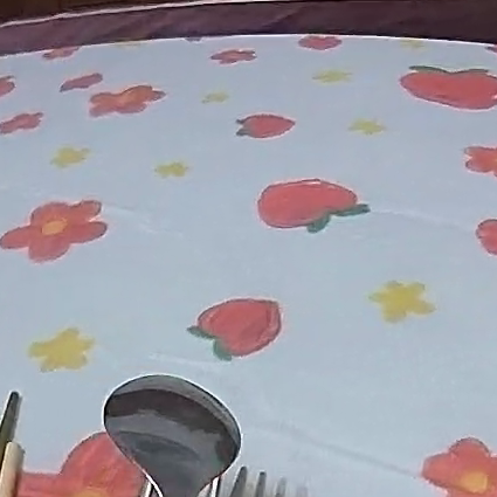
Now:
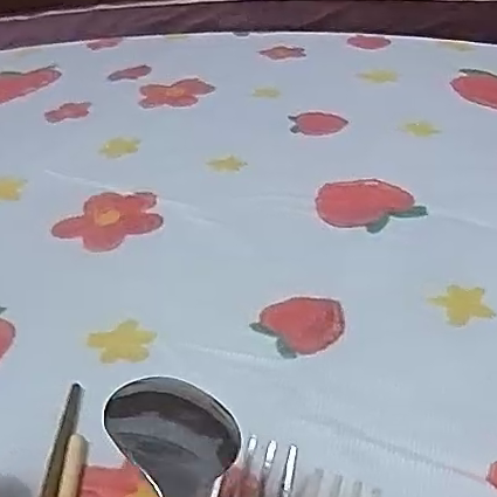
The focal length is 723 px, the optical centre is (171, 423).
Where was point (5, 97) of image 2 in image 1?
out of view
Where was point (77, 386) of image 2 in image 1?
[16, 394]
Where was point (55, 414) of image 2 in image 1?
out of view
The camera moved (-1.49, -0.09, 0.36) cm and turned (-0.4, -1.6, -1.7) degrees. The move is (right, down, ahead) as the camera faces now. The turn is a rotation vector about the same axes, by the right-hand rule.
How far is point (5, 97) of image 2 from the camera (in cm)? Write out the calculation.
Same point in image 1: out of view, so can't triangulate
Depth by eye ≈ 52.0 cm
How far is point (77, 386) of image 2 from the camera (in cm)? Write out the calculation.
Same point in image 1: (16, 394)
Lens distortion: small
Corrected for the turn = (16, 394) rotated by (0.4, 1.6, 1.7) degrees = (38, 385)
Shift in x = 38 - 77 = -39 px
Pixels from centre = 38 - 171 = -133 px
Depth = (focal length · move right - pixels from centre · move ahead) / shift = (723 · (-1.49) - (-133) · 0.36) / (-39) = (-1077.27 - (-47.88)) / (-39) = -1029.39 / (-39) = 26.4 cm
